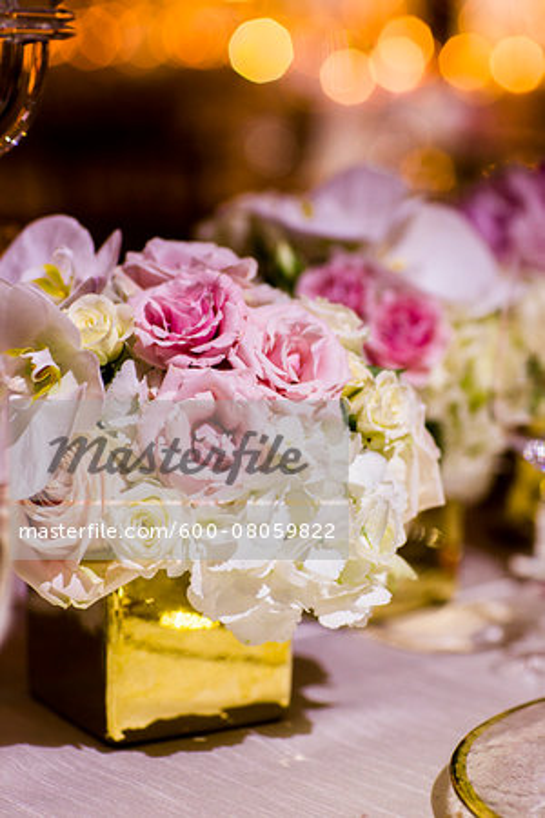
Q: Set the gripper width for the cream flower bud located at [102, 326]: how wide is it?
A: 3.1 cm
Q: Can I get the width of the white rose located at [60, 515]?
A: 5.0 cm
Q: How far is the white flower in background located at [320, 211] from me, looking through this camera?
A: 106.2 cm
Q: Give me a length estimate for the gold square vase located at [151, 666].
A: 12.6 cm
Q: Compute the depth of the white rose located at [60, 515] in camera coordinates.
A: 73.7 cm
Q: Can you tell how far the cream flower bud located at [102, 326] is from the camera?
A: 75.3 cm
